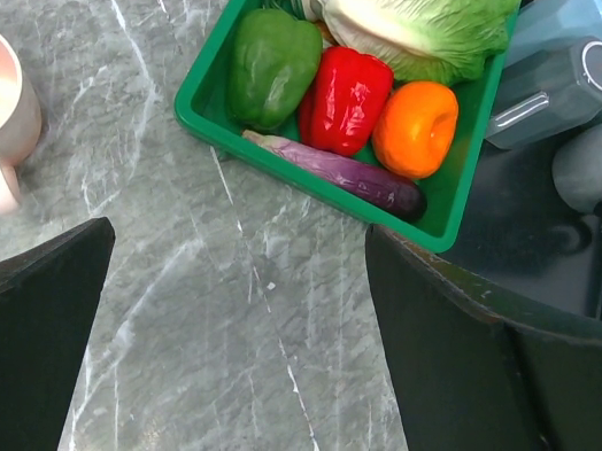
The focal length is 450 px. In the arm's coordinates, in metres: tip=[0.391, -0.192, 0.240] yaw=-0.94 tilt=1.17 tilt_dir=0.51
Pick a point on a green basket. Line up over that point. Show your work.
Green basket: at (201, 98)
Where the gripper would land: (170, 272)
Gap right in the image ≈ 0.011 m
Gap up in the image ≈ 0.133 m
Image right, in the arm's axes = (cos(yaw), sin(yaw)) = (cos(-0.94), sin(-0.94)) = (0.590, -0.808)
Image up, in the arm's axes = (-sin(yaw), cos(yaw)) = (0.808, 0.590)
Move = gap right · image right + gap up · image up = 0.011 · (0.590, -0.808) + 0.133 · (0.808, 0.590) = (0.114, 0.070) m
Goal = tip + move = (0.391, -0.192) + (0.114, 0.070) = (0.505, -0.122) m
Distance to move = √(0.114² + 0.070²) = 0.134 m
Lined up already (within 0.02 m)? 0.134 ≥ 0.02, so no
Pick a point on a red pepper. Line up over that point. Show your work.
Red pepper: at (341, 106)
Where the gripper would land: (170, 272)
Gap right in the image ≈ 0.119 m
Gap up in the image ≈ 0.131 m
Image right, in the arm's axes = (cos(yaw), sin(yaw)) = (cos(-0.94), sin(-0.94)) = (0.590, -0.808)
Image up, in the arm's axes = (-sin(yaw), cos(yaw)) = (0.808, 0.590)
Move = gap right · image right + gap up · image up = 0.119 · (0.590, -0.808) + 0.131 · (0.808, 0.590) = (0.176, -0.019) m
Goal = tip + move = (0.391, -0.192) + (0.176, -0.019) = (0.567, -0.211) m
Distance to move = √(0.176² + (-0.019)²) = 0.177 m
Lined up already (within 0.02 m)? 0.177 ≥ 0.02, so no
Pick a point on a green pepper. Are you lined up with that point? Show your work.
Green pepper: at (277, 48)
Where the gripper would land: (170, 272)
Gap right in the image ≈ 0.061 m
Gap up in the image ≈ 0.165 m
Image right, in the arm's axes = (cos(yaw), sin(yaw)) = (cos(-0.94), sin(-0.94)) = (0.590, -0.808)
Image up, in the arm's axes = (-sin(yaw), cos(yaw)) = (0.808, 0.590)
Move = gap right · image right + gap up · image up = 0.061 · (0.590, -0.808) + 0.165 · (0.808, 0.590) = (0.169, 0.048) m
Goal = tip + move = (0.391, -0.192) + (0.169, 0.048) = (0.560, -0.144) m
Distance to move = √(0.169² + 0.048²) = 0.176 m
Lined up (within 0.02 m)? 0.176 ≥ 0.02, so no
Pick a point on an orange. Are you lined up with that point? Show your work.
Orange: at (413, 134)
Where the gripper would land: (170, 272)
Gap right in the image ≈ 0.179 m
Gap up in the image ≈ 0.112 m
Image right, in the arm's axes = (cos(yaw), sin(yaw)) = (cos(-0.94), sin(-0.94)) = (0.590, -0.808)
Image up, in the arm's axes = (-sin(yaw), cos(yaw)) = (0.808, 0.590)
Move = gap right · image right + gap up · image up = 0.179 · (0.590, -0.808) + 0.112 · (0.808, 0.590) = (0.196, -0.079) m
Goal = tip + move = (0.391, -0.192) + (0.196, -0.079) = (0.587, -0.271) m
Distance to move = √(0.196² + (-0.079)²) = 0.211 m
Lined up (within 0.02 m)? 0.211 ≥ 0.02, so no
